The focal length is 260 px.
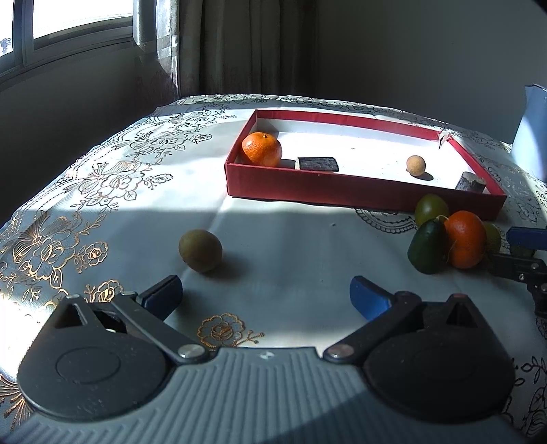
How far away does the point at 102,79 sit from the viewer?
556mm

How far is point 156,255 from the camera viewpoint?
174mm

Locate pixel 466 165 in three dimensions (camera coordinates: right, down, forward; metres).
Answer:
(0.286, -0.073, 0.276)

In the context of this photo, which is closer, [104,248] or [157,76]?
[104,248]

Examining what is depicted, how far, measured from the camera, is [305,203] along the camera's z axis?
227 mm

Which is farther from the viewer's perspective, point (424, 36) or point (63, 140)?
point (424, 36)

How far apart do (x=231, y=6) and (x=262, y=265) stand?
815 mm

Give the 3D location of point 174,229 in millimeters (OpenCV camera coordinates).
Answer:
(-75, 10, 198)

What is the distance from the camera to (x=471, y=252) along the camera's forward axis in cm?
14.3

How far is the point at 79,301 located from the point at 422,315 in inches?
5.14

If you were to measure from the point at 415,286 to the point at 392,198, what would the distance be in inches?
3.48

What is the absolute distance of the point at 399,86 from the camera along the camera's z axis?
3.352ft

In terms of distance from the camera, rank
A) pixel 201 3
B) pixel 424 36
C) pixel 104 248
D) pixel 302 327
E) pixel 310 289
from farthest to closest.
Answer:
pixel 424 36 > pixel 201 3 > pixel 104 248 > pixel 310 289 > pixel 302 327

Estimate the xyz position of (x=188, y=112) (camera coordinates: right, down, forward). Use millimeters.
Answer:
(-162, -214, 478)

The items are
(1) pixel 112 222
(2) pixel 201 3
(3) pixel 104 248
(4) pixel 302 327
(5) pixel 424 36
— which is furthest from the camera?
(5) pixel 424 36

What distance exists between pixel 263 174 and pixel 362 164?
5.65 inches

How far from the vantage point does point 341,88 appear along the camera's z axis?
45.96 inches

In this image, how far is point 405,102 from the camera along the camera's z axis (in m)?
1.051

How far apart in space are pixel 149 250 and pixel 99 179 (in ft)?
0.532

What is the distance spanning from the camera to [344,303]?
0.145m

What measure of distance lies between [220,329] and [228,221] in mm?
98

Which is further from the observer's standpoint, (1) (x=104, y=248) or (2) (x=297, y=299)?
(1) (x=104, y=248)

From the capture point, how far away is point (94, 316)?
0.069 metres
